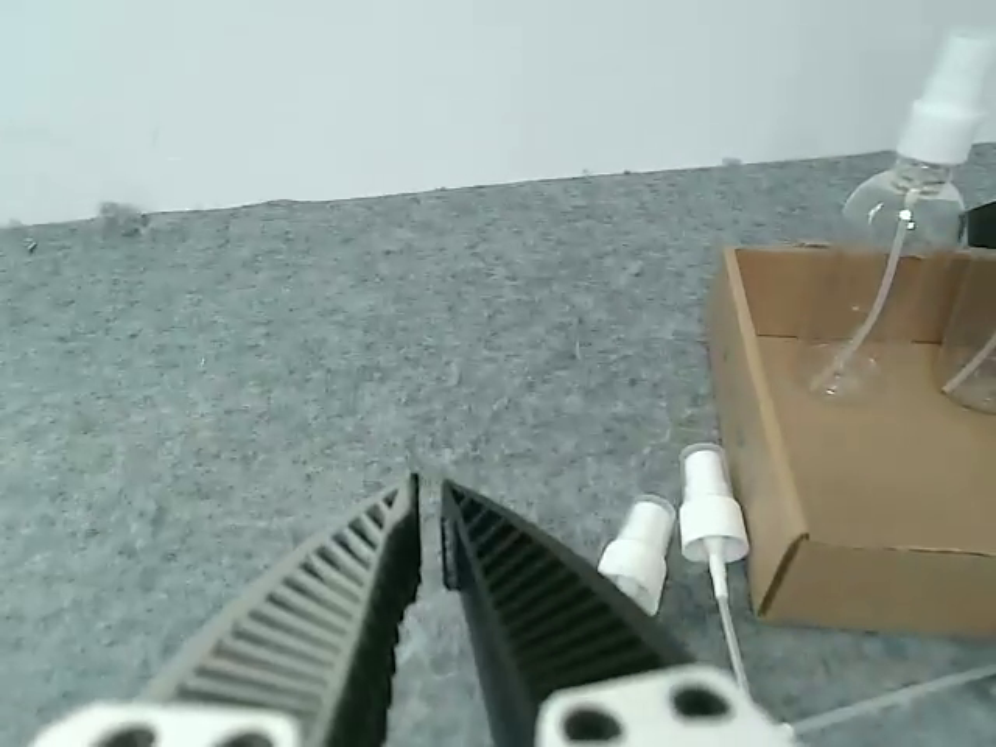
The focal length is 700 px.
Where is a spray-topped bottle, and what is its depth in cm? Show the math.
Pixel: (887, 260)
Edge pixels: (854, 191), (959, 242)
Apparent span = sqrt((959 - 854)^2 + (242 - 191)^2) = 117 px
Real span: about 4.4 cm
Depth = focal length * real span / apparent span = 700 * 4.4 / 117 = 26.3 cm
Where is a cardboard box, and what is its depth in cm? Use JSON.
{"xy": [869, 498], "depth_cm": 27.8}
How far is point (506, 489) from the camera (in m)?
0.290
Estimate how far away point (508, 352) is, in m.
0.354
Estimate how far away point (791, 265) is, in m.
0.319
